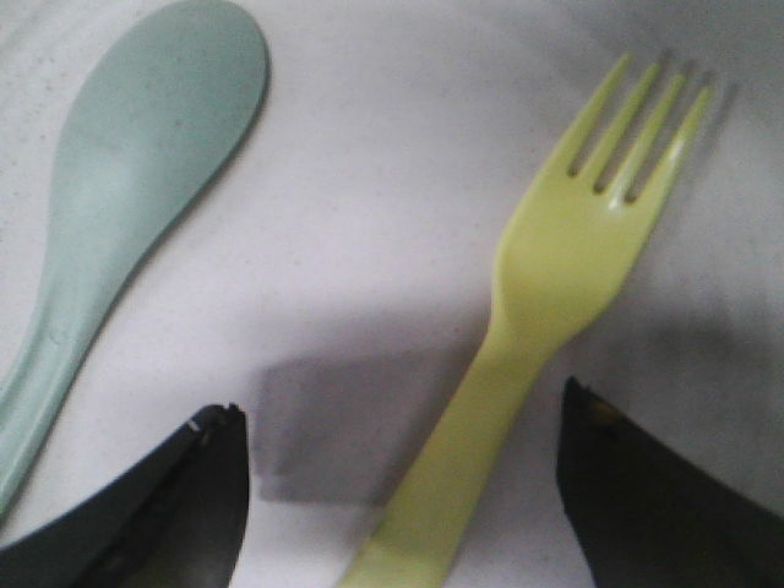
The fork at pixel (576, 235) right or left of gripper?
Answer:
Right
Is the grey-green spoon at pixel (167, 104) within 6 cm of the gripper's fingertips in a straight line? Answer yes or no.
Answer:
No
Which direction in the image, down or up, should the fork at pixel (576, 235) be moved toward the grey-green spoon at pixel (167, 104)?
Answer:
Up
